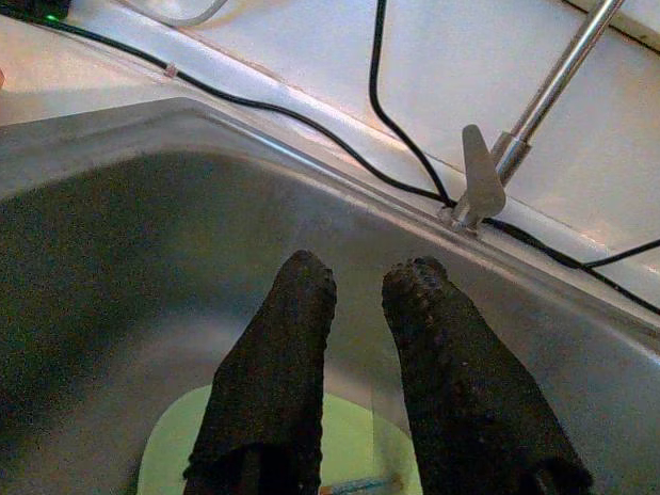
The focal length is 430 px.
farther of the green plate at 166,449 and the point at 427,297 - the green plate at 166,449
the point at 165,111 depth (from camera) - 29.4 cm
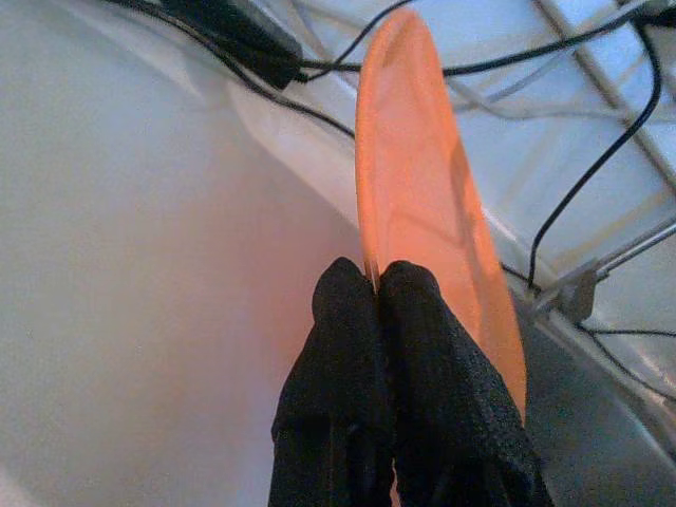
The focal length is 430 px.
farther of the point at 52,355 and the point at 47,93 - the point at 47,93
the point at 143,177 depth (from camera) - 18.6 cm
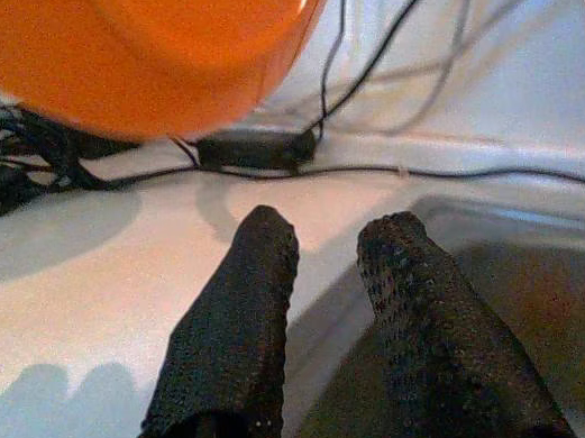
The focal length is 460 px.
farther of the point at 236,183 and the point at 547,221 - the point at 236,183
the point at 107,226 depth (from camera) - 37.2 cm
